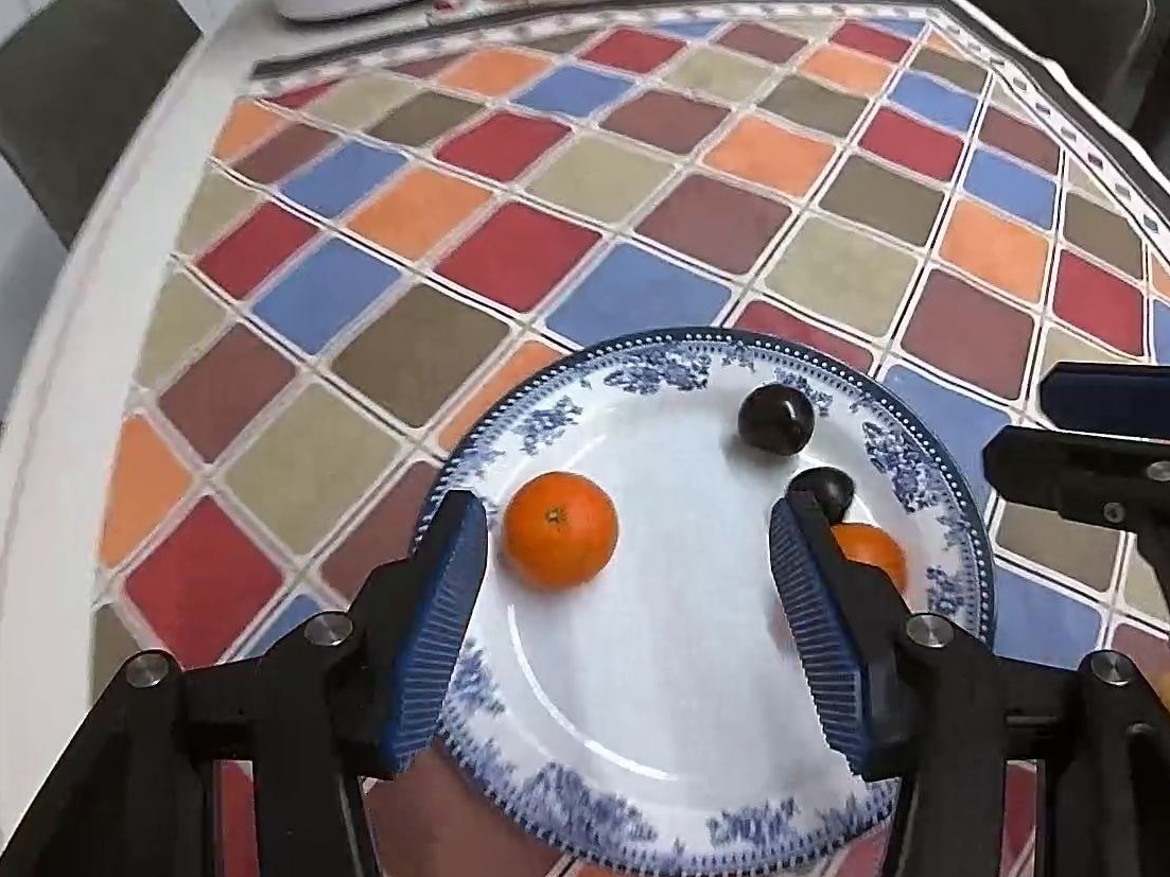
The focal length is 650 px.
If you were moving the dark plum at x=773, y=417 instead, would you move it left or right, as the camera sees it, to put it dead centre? left
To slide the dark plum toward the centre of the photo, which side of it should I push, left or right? right
